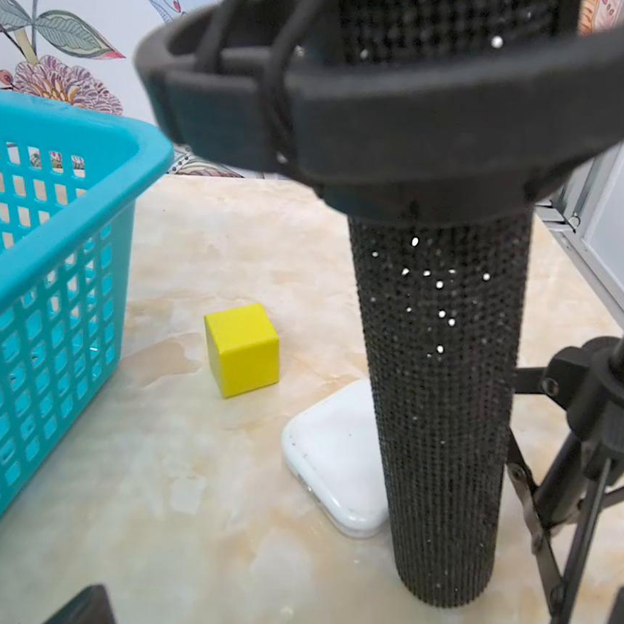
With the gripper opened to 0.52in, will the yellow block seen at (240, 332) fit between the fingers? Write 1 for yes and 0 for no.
0
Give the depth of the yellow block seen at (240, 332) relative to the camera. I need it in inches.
9.2in
